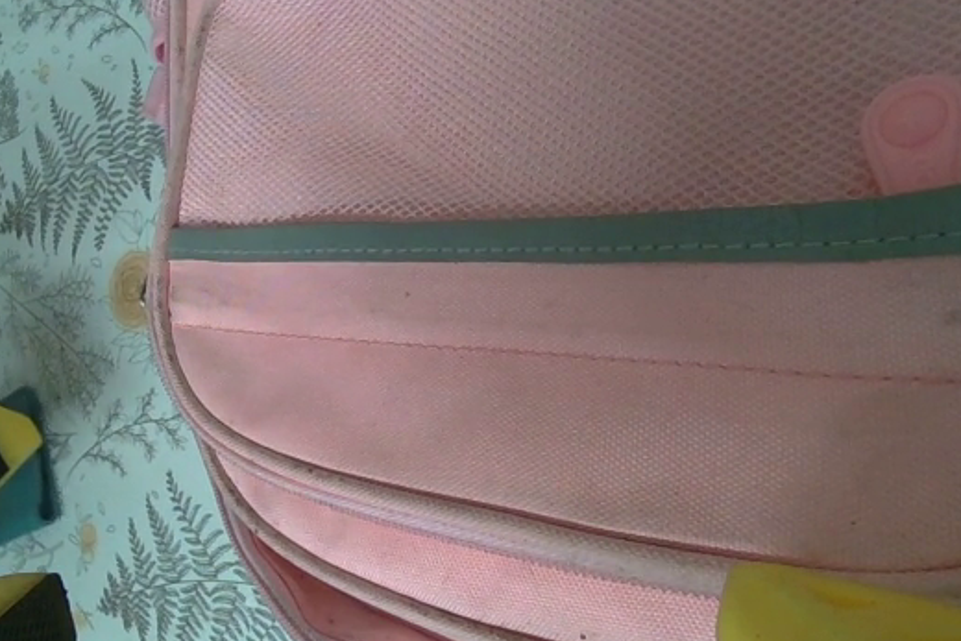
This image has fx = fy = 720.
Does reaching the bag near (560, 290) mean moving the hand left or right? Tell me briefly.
Confirmed: right.
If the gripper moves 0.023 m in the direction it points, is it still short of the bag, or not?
yes
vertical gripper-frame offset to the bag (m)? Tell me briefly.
Around 0.020 m up, I think.
